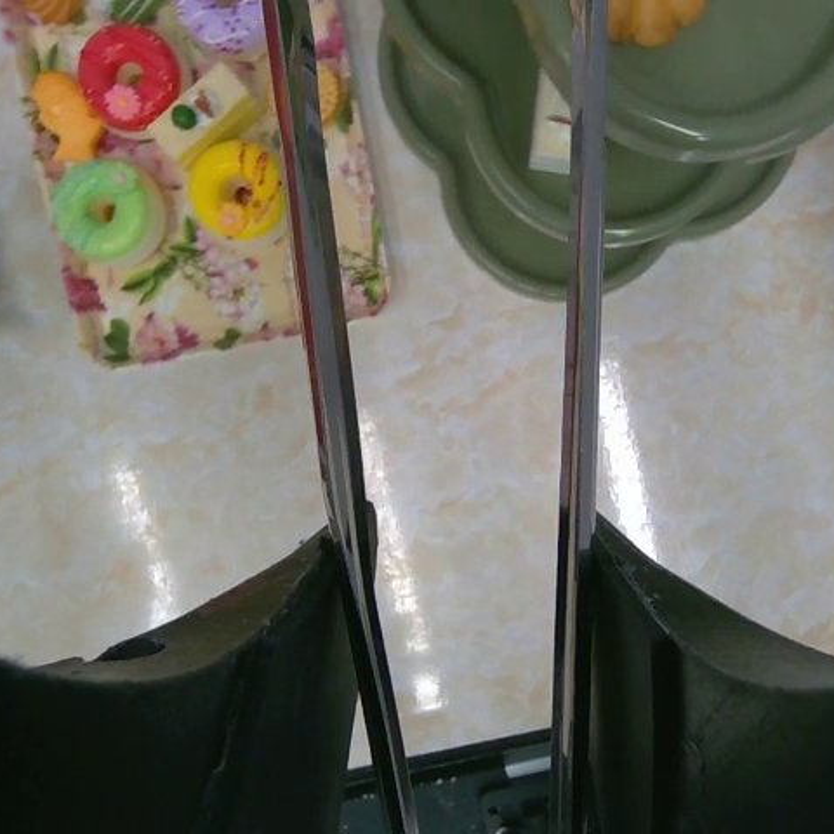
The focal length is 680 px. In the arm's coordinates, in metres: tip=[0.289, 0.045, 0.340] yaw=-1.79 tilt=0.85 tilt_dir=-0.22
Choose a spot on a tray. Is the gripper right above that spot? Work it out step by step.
Tray: at (200, 296)
Where the gripper would land: (475, 440)
Error right in the picture: about -0.189 m
Error up in the picture: about 0.097 m
Picture right, in the arm's axes = (cos(yaw), sin(yaw)) = (cos(-1.79), sin(-1.79)) = (-0.217, -0.976)
Picture up, in the arm's axes = (-sin(yaw), cos(yaw)) = (0.976, -0.217)
Move = error right * picture right + error up * picture up = -0.189 * (-0.217, -0.976) + 0.097 * (0.976, -0.217) = (0.136, 0.163) m
Target = tip + move = (0.289, 0.045) + (0.136, 0.163) = (0.425, 0.208) m
Distance to move = sqrt(0.136^2 + 0.163^2) = 0.212 m
Lined up (within 0.02 m)? 0.212 >= 0.02, so no
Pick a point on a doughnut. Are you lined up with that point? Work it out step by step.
Doughnut: at (108, 207)
Where the gripper would land: (475, 440)
Error right in the picture: about -0.241 m
Error up in the picture: about 0.151 m
Picture right, in the arm's axes = (cos(yaw), sin(yaw)) = (cos(-1.79), sin(-1.79)) = (-0.217, -0.976)
Picture up, in the arm's axes = (-sin(yaw), cos(yaw)) = (0.976, -0.217)
Move = error right * picture right + error up * picture up = -0.241 * (-0.217, -0.976) + 0.151 * (0.976, -0.217) = (0.200, 0.202) m
Target = tip + move = (0.289, 0.045) + (0.200, 0.202) = (0.489, 0.247) m
Distance to move = sqrt(0.200^2 + 0.202^2) = 0.284 m
Lined up (within 0.02 m)? 0.284 >= 0.02, so no
